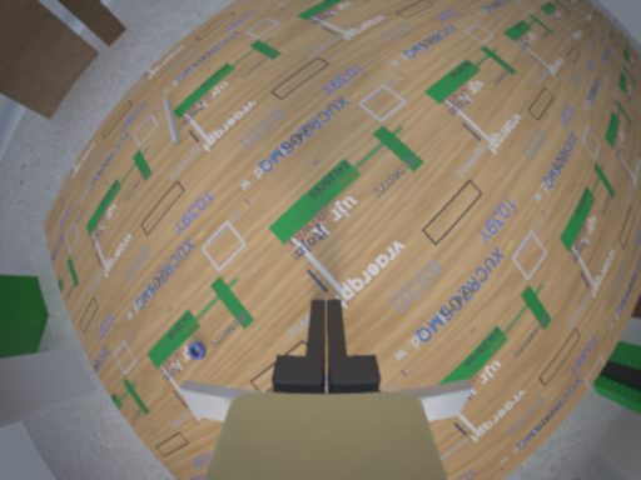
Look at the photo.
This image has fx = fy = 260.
planar gripper move to the driver bit at x=170, y=121:
left: 14.0cm, up: 13.6cm
planar gripper move to the nut at x=194, y=353:
left: 9.9cm, down: 4.3cm
planar gripper move to the spot at pixel x=550, y=186:
right: 18.1cm, up: 8.6cm
planar gripper move to the spot at pixel x=343, y=268:
right: 1.1cm, up: 2.4cm
claw tip to the spot at pixel x=82, y=289 distance:
26.8cm
the driver bit at x=170, y=121 distance along gripper axis:
7.5cm
the spot at pixel x=550, y=186 approach-axis distance ahead of gripper:
2.2cm
